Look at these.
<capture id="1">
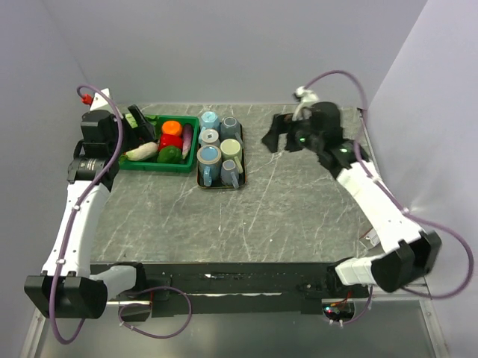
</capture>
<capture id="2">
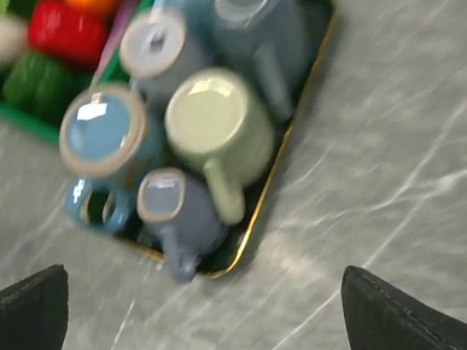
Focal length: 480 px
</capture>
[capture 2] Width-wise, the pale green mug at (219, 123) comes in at 8.3 cm.
